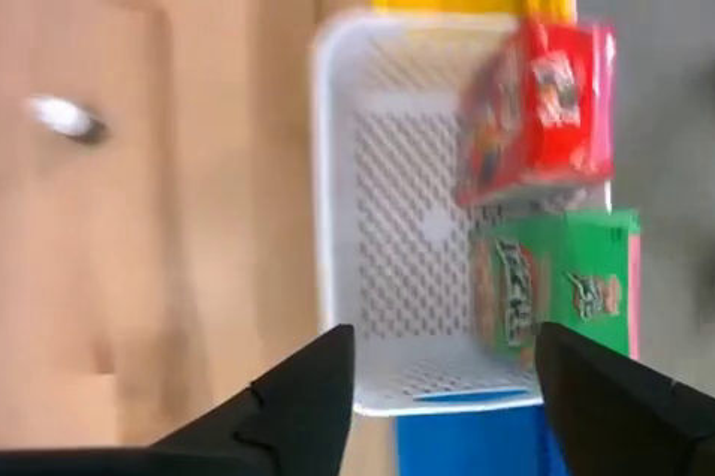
Within 0.9 inches, is the end effector aimed at the green packet at pixel x=554, y=261?
1. Yes
2. No
2. No

what's the in-plane offset to the red packet at pixel x=537, y=98 from the tool tip's line
1. 2 inches to the left / 2 inches down
2. 2 inches to the left / 2 inches up
3. 2 inches to the right / 2 inches up
4. 2 inches to the right / 2 inches down
3. 2 inches to the right / 2 inches up

Determine the axial distance between the fingertips and the green packet at pixel x=554, y=261.
1. 3 inches
2. 2 inches
3. 4 inches
4. 6 inches
3. 4 inches

From the tips of the fingers, how far forward along the approach axis is the red packet at pixel x=537, y=98?
1. 9 inches
2. 15 inches
3. 28 inches
4. 5 inches
4. 5 inches

